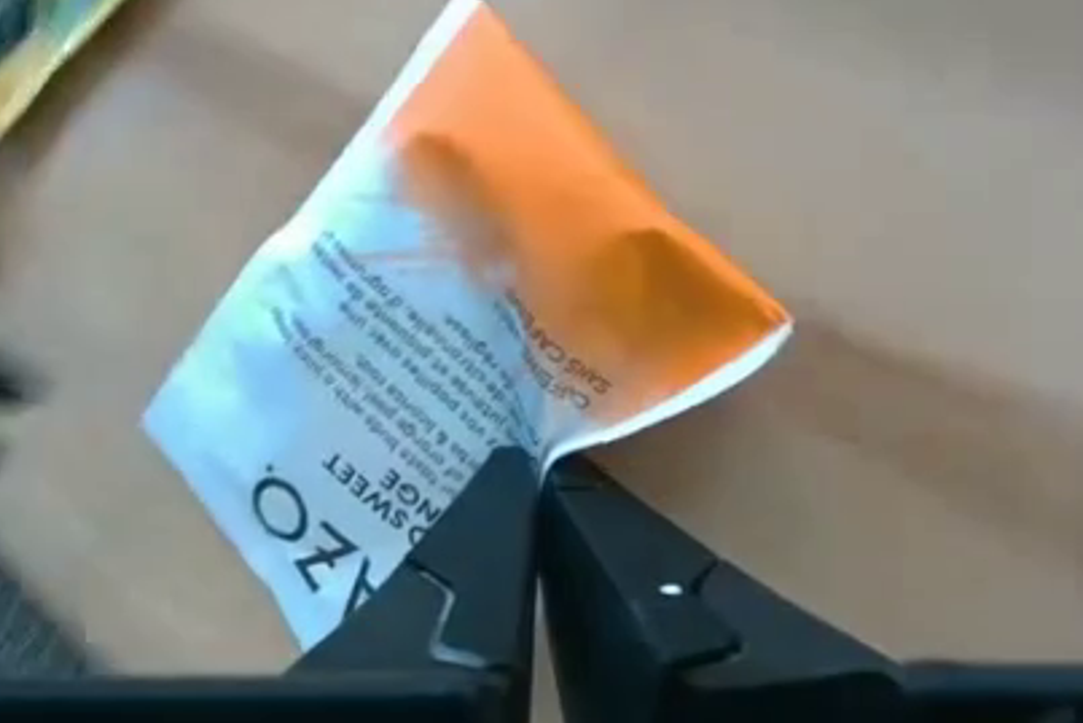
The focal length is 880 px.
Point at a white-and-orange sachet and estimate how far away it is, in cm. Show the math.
Pixel: (458, 310)
Edge pixels: (236, 547), (625, 164)
Apparent size = sqrt((625 - 236)**2 + (547 - 164)**2) = 546 px
Real size ~ 7.8 cm
Distance from the camera = focal length * real size / apparent size = 880 * 7.8 / 546 = 12.6 cm
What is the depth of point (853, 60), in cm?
10.0
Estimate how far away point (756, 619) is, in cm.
6.5
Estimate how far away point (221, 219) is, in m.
0.14
